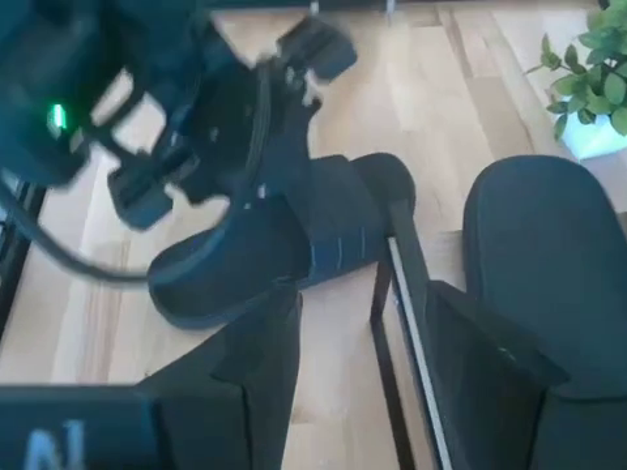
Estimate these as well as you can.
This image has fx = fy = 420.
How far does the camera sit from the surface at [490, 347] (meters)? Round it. That's 0.07 m.
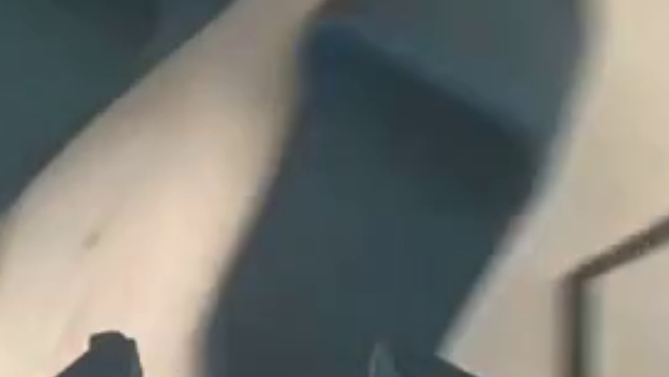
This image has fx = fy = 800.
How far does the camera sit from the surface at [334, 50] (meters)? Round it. That's 0.29 m.
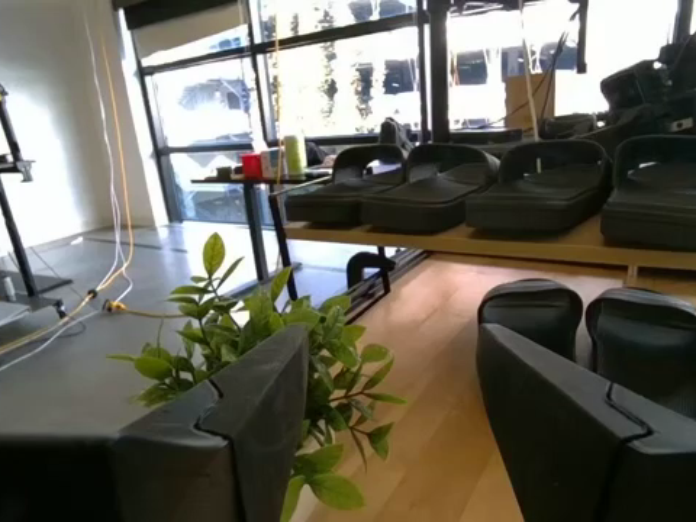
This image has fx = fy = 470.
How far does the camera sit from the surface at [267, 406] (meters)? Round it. That's 0.07 m.
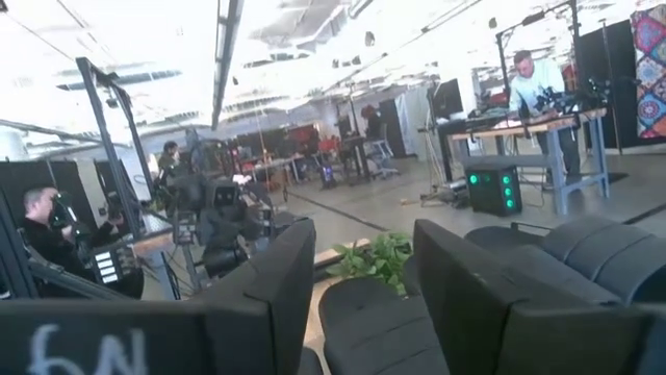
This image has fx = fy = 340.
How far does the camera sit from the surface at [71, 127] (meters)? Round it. That's 3.59 m.
